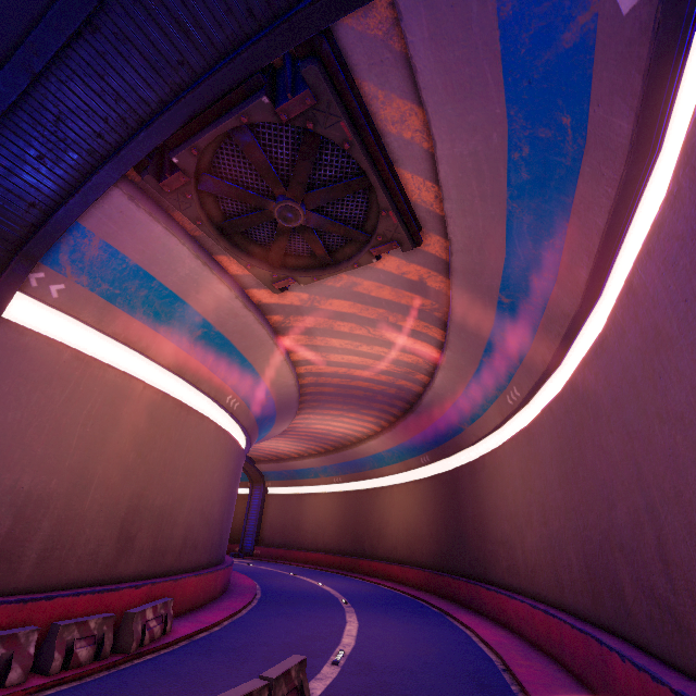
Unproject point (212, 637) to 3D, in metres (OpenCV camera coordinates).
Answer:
(-4.44, 9.51, 11.42)

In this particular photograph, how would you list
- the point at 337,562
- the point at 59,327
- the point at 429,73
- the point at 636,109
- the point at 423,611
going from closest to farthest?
the point at 636,109, the point at 429,73, the point at 59,327, the point at 423,611, the point at 337,562

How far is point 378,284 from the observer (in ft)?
45.3

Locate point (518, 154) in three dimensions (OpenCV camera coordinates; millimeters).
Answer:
(3504, -3974, 7164)

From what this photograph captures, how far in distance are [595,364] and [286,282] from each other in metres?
9.41

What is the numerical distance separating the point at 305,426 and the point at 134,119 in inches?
1093

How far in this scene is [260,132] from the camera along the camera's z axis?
8359 mm

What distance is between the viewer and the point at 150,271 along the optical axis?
450 inches

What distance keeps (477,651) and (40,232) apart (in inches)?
722

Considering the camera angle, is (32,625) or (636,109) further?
(32,625)

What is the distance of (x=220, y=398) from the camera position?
16.8 metres

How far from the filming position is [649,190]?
229 inches

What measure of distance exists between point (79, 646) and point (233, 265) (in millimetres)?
11265

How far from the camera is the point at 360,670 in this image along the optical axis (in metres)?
9.48

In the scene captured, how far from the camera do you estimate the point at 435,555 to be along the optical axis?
971 inches

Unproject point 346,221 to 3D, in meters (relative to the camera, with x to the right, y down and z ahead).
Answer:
(-0.05, -3.84, 10.54)

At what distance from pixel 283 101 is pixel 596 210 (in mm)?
6488

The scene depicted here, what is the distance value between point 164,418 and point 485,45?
47.6 ft

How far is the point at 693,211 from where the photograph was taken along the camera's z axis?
444 centimetres

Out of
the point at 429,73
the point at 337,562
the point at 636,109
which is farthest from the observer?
the point at 337,562

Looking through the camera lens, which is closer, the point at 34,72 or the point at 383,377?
the point at 34,72

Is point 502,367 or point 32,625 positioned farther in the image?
point 502,367

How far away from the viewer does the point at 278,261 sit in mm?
11586
